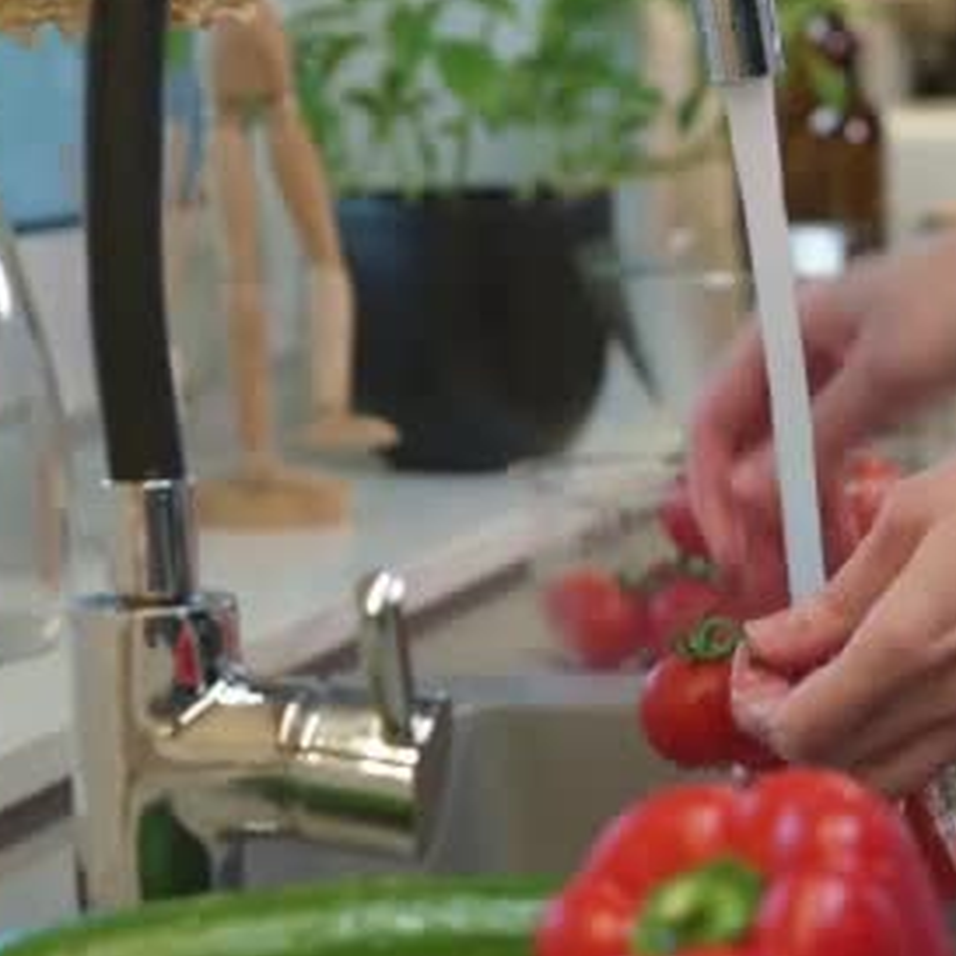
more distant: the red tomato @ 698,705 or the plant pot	plant pot
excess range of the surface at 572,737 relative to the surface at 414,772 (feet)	1.0
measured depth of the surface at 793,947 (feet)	4.1
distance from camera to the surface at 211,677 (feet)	4.8
